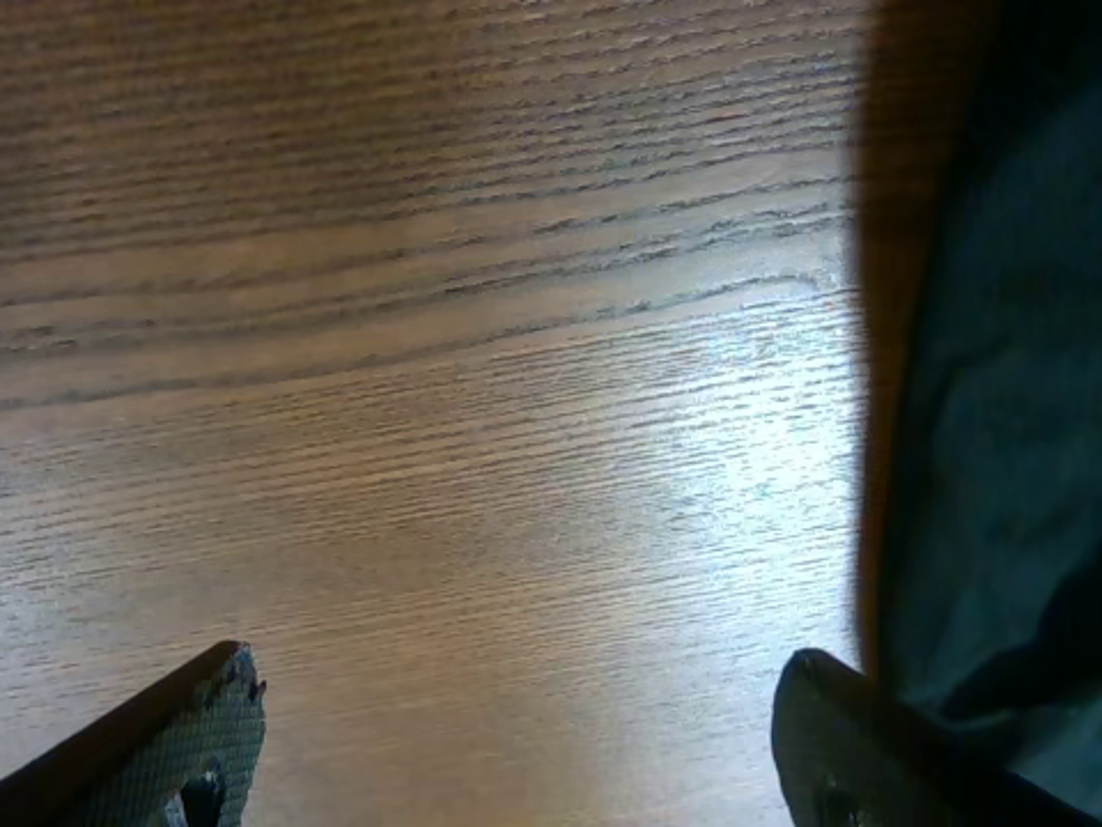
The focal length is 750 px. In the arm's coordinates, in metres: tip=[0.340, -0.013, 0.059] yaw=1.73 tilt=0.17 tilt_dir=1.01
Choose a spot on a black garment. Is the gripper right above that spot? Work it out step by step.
Black garment: pixel (1071, 563)
Going straight down, the gripper lands at: (475, 411)
Gap right in the picture ≈ 0.134 m
Gap up in the picture ≈ -0.038 m
Picture right, in the arm's axes = (cos(yaw), sin(yaw)) = (cos(1.73), sin(1.73)) = (-0.159, 0.987)
Picture up, in the arm's axes = (-sin(yaw), cos(yaw)) = (-0.987, -0.159)
Move = gap right × picture right + gap up × picture up = 0.134 × (-0.159, 0.987) + (-0.038) × (-0.987, -0.159) = (0.016, 0.138) m
Target = tip + move = (0.340, -0.013) + (0.016, 0.138) = (0.356, 0.125) m
Length of the move = √(0.016² + 0.138²) = 0.139 m
Lined up (within 0.02 m)? 0.139 ≥ 0.02, so no
